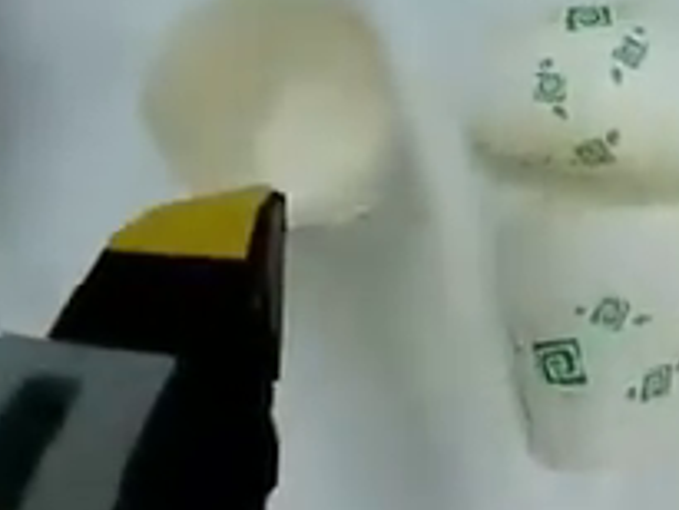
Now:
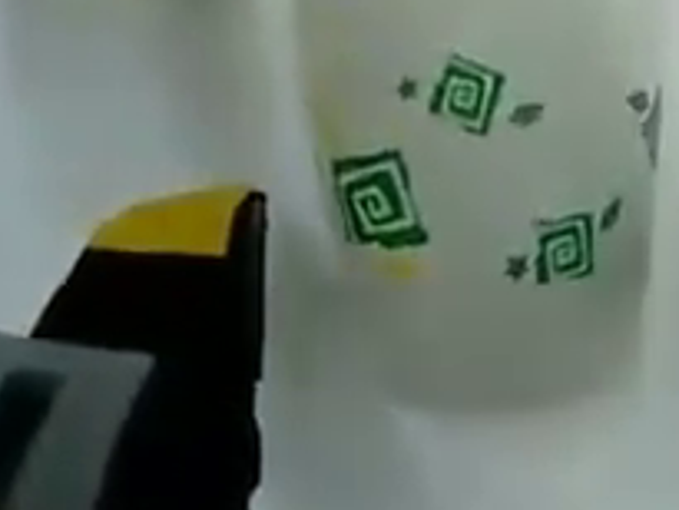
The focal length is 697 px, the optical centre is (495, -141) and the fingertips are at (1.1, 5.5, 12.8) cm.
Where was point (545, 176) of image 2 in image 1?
[650, 349]
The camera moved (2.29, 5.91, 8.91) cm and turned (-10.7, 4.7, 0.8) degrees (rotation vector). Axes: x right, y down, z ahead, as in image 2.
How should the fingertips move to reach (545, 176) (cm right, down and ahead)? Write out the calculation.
Same point in image 1: (650, 349)
Lens distortion: too large to triangulate
Depth by eye ≈ 9.6 cm
Right of the camera ≈ 0.8 cm
Down from the camera ≈ 4.7 cm
From the fingertips = (right, down, depth) - fingertips = (0.8, 4.7, 9.6) - (1.1, 5.5, 12.8) = (-0.3, -0.8, -3.2) cm
Would the fingertips close on that exact spot? maybe
